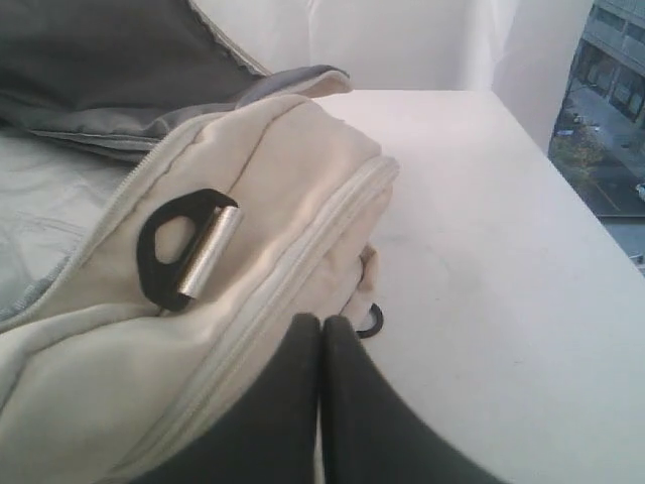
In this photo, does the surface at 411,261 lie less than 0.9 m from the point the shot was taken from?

yes

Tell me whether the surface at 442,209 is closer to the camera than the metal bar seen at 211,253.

no

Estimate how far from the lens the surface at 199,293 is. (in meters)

about 0.180 m

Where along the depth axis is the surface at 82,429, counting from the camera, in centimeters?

about 13.4 cm

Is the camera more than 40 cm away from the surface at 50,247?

no

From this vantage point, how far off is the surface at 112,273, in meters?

about 0.182 m

